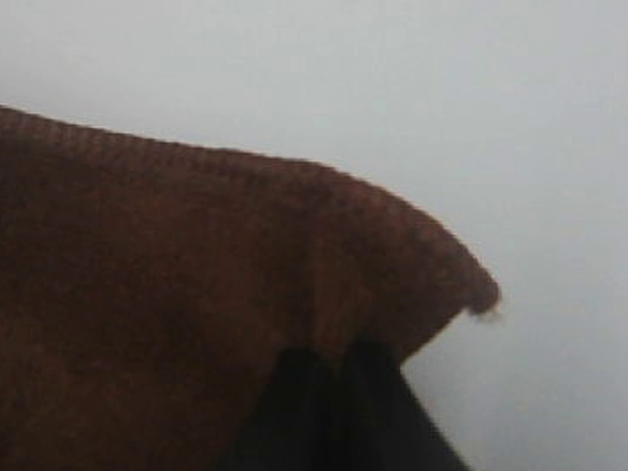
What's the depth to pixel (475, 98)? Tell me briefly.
Depth: 25.9 cm.

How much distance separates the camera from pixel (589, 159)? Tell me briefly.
About 25.9 cm from the camera.

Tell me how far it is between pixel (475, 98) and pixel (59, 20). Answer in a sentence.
I'd say 11.9 cm.

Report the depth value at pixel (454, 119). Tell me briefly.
About 25.3 cm.

